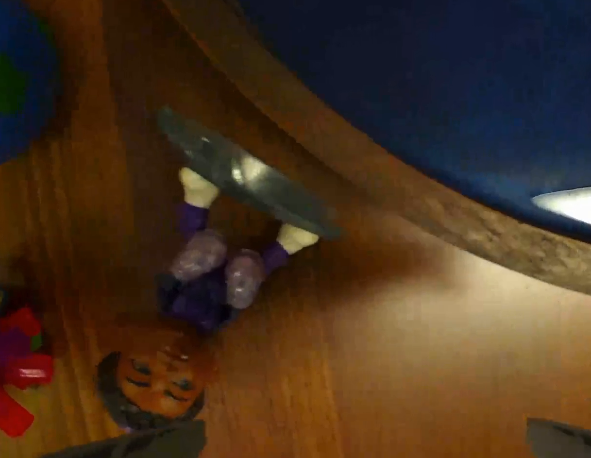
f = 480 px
How much greater is the camera distance to the spot at (x=287, y=449) than to the doll at pixel (x=211, y=280) in metres? Roughly is fine.
approx. 0.04 m
Tell me the distance between the camera and the spot at (x=295, y=424). Measure in metres. Roughly is fine.
approx. 0.20 m
Along the viewing direction, how far away is the spot at (x=473, y=271) in metres? Roughly is fine.
approx. 0.18 m
Tell me the distance between the spot at (x=473, y=271) and the doll at pixel (x=211, y=280). Measure in metres. Roughly is fine.
approx. 0.10 m
